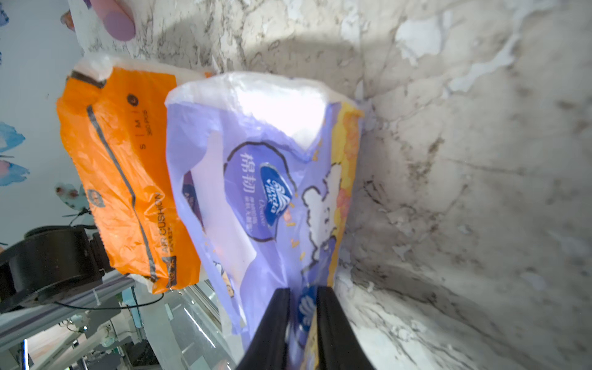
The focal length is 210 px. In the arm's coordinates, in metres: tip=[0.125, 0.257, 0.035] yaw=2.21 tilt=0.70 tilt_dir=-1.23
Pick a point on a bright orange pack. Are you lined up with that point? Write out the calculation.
Bright orange pack: at (112, 109)
Where the gripper would land, going straight down: (334, 265)
Error right in the image ≈ -0.107 m
Error up in the image ≈ 0.081 m
Image right, in the arm's axes = (cos(yaw), sin(yaw)) = (cos(2.21), sin(2.21)) = (-0.597, 0.803)
Image up, in the arm's axes = (-sin(yaw), cos(yaw)) = (-0.803, -0.597)
Move = error right × image right + error up × image up = -0.107 × (-0.597, 0.803) + 0.081 × (-0.803, -0.597) = (-0.001, -0.134) m
New position = tip + move = (0.125, 0.257) + (-0.001, -0.134) = (0.124, 0.123) m
Distance to move = √((-0.001)² + (-0.134)²) = 0.134 m
Lined up (within 0.02 m)? 0.134 ≥ 0.02, so no
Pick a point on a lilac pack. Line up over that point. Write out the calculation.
Lilac pack: at (264, 134)
Where the gripper would land, going straight down: (334, 265)
Error right in the image ≈ -0.013 m
Error up in the image ≈ 0.070 m
Image right, in the arm's axes = (cos(yaw), sin(yaw)) = (cos(2.21), sin(2.21)) = (-0.597, 0.803)
Image up, in the arm's axes = (-sin(yaw), cos(yaw)) = (-0.803, -0.597)
Move = error right × image right + error up × image up = -0.013 × (-0.597, 0.803) + 0.070 × (-0.803, -0.597) = (-0.048, -0.052) m
New position = tip + move = (0.125, 0.257) + (-0.048, -0.052) = (0.077, 0.205) m
Distance to move = √((-0.048)² + (-0.052)²) = 0.071 m
Lined up to begin with (within 0.02 m)? 0.071 ≥ 0.02, so no
